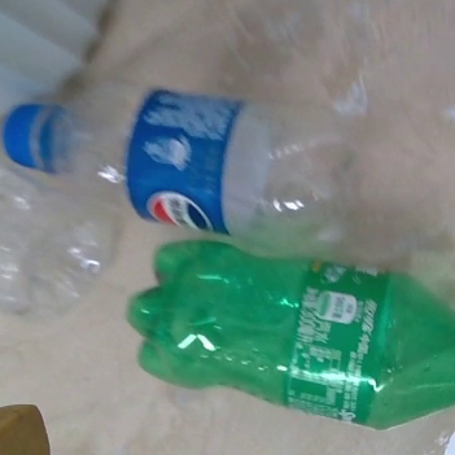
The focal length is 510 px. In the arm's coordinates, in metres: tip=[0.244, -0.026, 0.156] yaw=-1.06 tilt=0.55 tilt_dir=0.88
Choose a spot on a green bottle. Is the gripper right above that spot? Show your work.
Green bottle: pixel (311, 348)
Where the gripper would land: (354, 356)
Gap right in the picture ≈ -0.015 m
Gap up in the picture ≈ 0.002 m
Picture right, in the arm's axes = (cos(yaw), sin(yaw)) = (cos(-1.06), sin(-1.06)) = (0.489, -0.872)
Picture up, in the arm's axes = (-sin(yaw), cos(yaw)) = (0.872, 0.489)
Move = gap right × picture right + gap up × picture up = -0.015 × (0.489, -0.872) + 0.002 × (0.872, 0.489) = (-0.006, 0.014) m
Target = tip + move = (0.244, -0.026) + (-0.006, 0.014) = (0.238, -0.012) m
Length of the move = √((-0.006)² + 0.014²) = 0.015 m
Lined up (within 0.02 m)? 0.015 < 0.02, so yes
